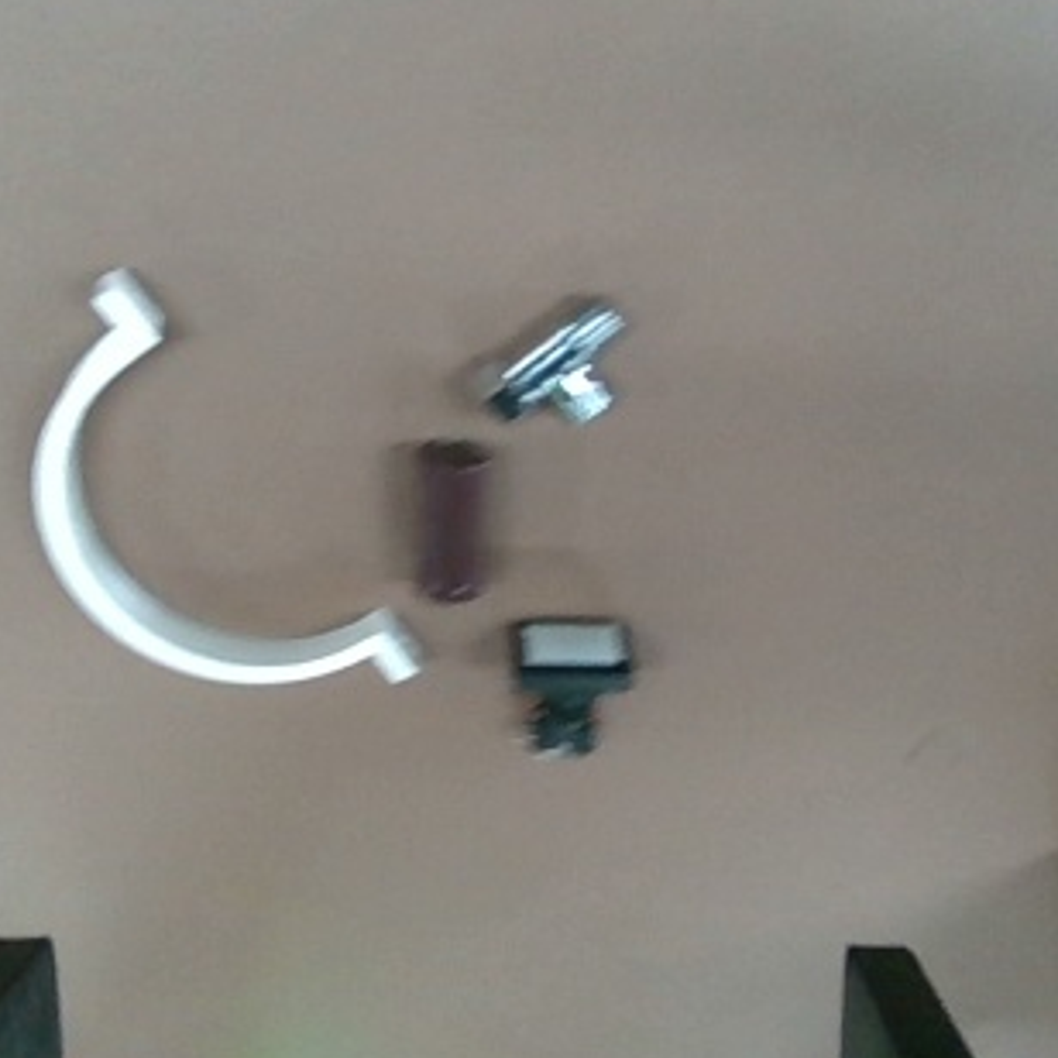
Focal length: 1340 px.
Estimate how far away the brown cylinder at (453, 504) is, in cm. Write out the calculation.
Physical span ≈ 6.4 cm
Endpoints: (453, 441), (453, 599)
Span in pixels = 599 - 441 = 158 px
Distance from the camera = focal length × physical span / span in pixels = 1340 × 6.4 / 158 = 54.3 cm
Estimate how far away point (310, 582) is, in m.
0.563
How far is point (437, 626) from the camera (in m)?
0.576
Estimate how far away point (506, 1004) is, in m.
0.670
